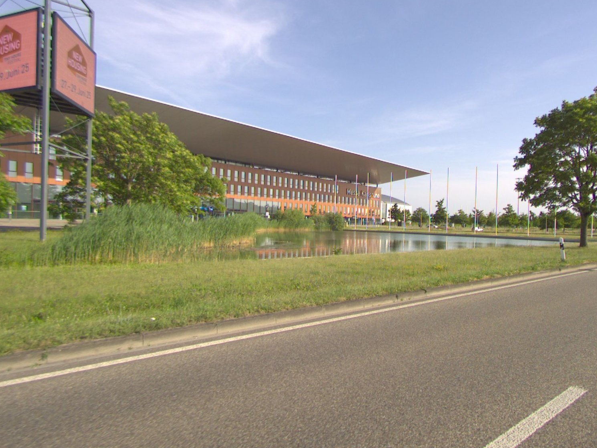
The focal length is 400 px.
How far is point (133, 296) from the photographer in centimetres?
927

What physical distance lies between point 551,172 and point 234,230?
89.9ft

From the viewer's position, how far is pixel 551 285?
991cm

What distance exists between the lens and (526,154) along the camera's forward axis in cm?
3435

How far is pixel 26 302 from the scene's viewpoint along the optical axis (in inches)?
339

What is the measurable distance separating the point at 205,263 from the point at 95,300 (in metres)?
6.48

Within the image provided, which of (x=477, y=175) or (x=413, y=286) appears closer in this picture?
(x=413, y=286)

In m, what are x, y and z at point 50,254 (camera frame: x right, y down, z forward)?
(-8.40, 1.01, 14.02)

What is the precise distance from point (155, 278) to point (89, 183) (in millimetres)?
26793

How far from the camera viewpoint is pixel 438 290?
8.92m

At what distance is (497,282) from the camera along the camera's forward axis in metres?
10.5

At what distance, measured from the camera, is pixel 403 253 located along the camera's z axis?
2083 cm

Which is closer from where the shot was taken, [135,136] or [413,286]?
[413,286]

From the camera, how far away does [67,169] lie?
32.1 m

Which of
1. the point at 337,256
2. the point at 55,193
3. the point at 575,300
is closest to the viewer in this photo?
the point at 575,300

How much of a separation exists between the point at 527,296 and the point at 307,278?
6.13 metres

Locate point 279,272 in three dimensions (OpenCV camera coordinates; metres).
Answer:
(-0.63, 1.55, 13.24)

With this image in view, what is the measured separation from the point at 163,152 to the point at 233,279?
25.6 meters

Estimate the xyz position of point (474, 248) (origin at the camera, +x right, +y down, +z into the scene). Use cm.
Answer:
(1182, 157, 2593)

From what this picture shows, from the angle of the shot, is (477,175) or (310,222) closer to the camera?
(477,175)

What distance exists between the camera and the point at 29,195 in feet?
266

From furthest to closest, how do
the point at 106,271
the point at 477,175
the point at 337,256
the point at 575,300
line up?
1. the point at 477,175
2. the point at 337,256
3. the point at 106,271
4. the point at 575,300

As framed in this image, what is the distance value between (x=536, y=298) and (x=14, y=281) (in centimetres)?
1262
